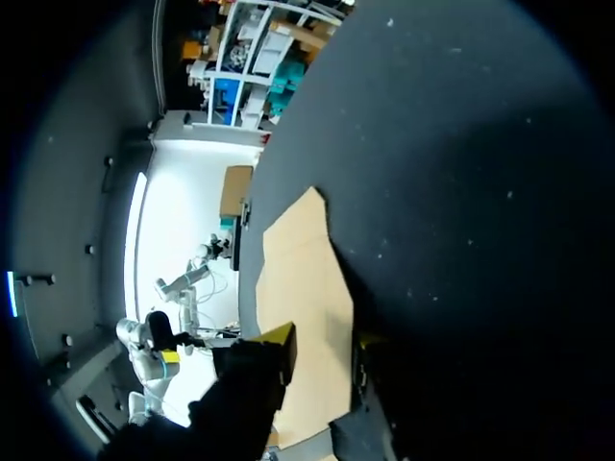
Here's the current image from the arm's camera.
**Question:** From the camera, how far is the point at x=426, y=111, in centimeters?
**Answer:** 6

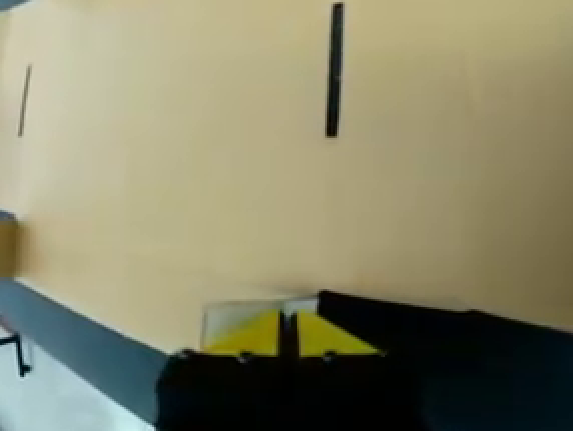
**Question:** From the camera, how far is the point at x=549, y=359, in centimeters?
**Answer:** 10

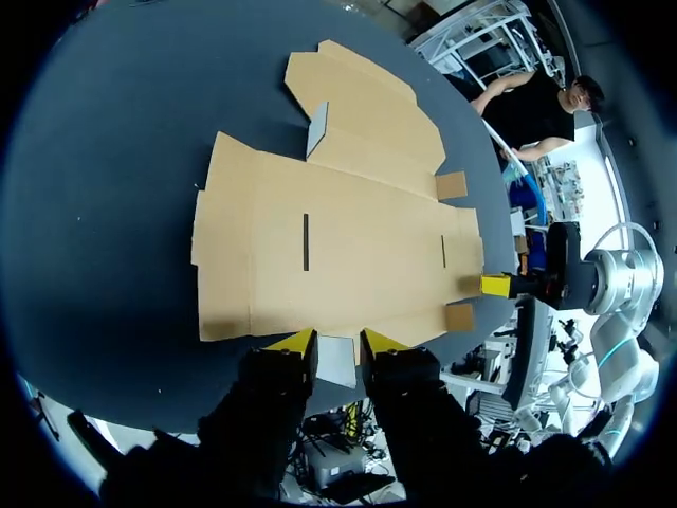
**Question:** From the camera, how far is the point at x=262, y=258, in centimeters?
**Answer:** 15

